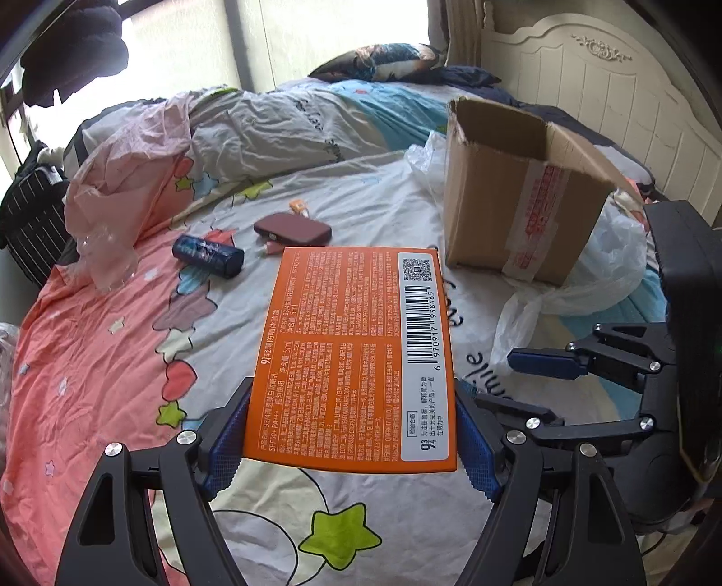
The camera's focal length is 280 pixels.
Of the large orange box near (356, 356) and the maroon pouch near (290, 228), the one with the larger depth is the maroon pouch.
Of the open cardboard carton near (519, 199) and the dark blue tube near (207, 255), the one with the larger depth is the dark blue tube.
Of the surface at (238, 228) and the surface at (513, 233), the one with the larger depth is the surface at (238, 228).
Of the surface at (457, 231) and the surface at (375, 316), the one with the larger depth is the surface at (457, 231).
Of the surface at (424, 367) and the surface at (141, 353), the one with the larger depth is the surface at (141, 353).
